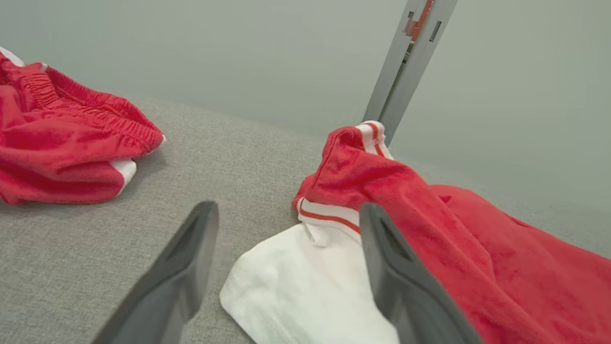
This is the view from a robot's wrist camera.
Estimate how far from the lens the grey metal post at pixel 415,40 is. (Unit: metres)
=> The depth is 0.666m.
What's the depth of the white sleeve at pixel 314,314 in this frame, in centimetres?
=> Looks like 17.5cm.
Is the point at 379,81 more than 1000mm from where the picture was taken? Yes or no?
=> No
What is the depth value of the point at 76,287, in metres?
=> Approximately 0.180m.
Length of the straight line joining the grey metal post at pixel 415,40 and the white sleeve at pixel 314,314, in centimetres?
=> Roughly 61.5cm.
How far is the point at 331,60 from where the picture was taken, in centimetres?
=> It's roughly 67.8cm from the lens.
